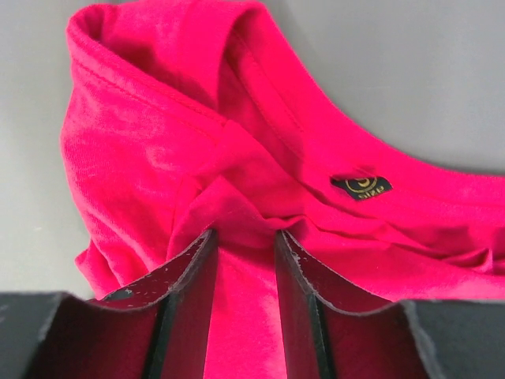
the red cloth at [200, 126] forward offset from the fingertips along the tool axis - 2.0 cm
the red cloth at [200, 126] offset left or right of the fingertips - 1.7 cm to the left
